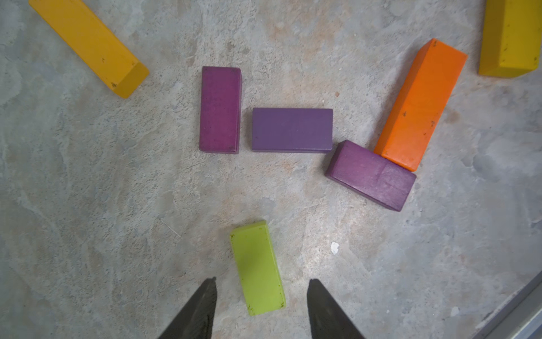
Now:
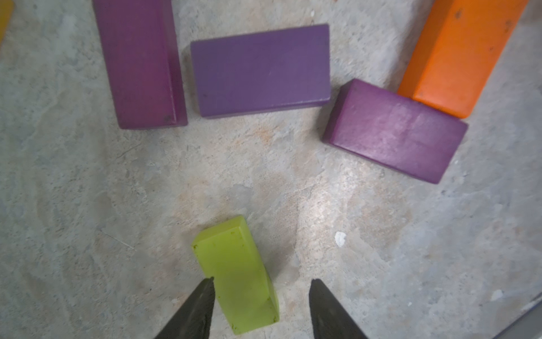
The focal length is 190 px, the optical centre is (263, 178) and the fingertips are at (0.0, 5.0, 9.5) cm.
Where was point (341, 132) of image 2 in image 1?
[338, 170]
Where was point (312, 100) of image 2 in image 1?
[321, 148]
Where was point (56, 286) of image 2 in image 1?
[111, 260]
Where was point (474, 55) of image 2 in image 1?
[415, 136]
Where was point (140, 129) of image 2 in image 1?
[207, 152]
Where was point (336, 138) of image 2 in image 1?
[335, 173]
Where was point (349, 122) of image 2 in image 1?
[343, 165]
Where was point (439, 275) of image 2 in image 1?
[409, 287]
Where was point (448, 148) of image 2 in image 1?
[405, 189]
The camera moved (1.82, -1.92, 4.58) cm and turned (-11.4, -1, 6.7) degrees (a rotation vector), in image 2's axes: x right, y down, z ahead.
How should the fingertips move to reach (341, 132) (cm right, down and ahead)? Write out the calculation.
Same point in image 1: (338, 170)
Lens distortion: small, but non-square pixels can throw off triangulation
Estimated depth ≈ 8.7 cm
Right of the camera = (x - centre x) · depth / focal length = (341 - 263) · 8.7 / 190 = 3.6 cm
Down from the camera = (y - centre y) · depth / focal length = (132 - 178) · 8.7 / 190 = -2.1 cm
Offset = (right, down, depth) - fingertips = (3.6, -2.1, 8.7) - (0.0, 5.0, 9.5) = (3.6, -7.1, -0.8) cm
Between the fingers? no
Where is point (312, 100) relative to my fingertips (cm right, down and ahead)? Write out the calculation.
Same point in image 1: (321, 148)
Lens distortion: small, but non-square pixels can throw off triangulation
Estimated depth ≈ 8.4 cm
Right of the camera ≈ 2.2 cm
Down from the camera ≈ -3.2 cm
Offset = (right, down, depth) - fingertips = (2.2, -3.2, 8.4) - (0.0, 5.0, 9.5) = (2.2, -8.2, -1.1) cm
Between the fingers? no
